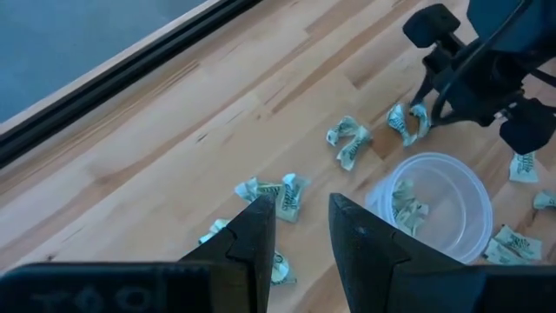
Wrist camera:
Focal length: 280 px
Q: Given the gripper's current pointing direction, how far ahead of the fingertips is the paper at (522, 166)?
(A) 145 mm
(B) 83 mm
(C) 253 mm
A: (C)
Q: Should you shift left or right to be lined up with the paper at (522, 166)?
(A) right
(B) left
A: (A)
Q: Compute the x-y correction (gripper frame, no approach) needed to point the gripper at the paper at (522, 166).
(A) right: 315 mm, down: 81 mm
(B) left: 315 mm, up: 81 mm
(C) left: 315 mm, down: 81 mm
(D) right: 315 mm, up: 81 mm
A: (A)
